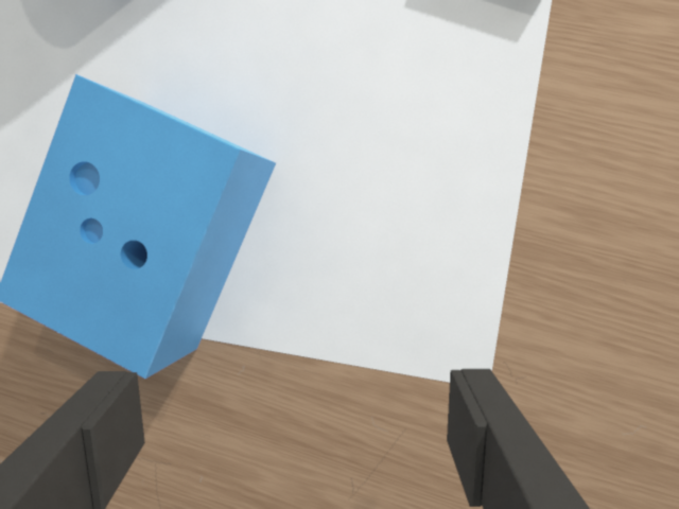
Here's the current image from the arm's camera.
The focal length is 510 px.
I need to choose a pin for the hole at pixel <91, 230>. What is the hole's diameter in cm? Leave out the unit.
1.0
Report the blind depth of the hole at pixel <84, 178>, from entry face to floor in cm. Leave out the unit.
0.4
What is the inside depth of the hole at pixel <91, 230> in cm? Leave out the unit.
0.3
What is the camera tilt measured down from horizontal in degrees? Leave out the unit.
80
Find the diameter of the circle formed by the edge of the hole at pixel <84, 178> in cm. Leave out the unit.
1.3
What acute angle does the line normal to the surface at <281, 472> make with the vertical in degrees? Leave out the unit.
0
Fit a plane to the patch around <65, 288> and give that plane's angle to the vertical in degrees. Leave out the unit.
90
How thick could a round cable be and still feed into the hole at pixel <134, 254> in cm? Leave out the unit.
1.2
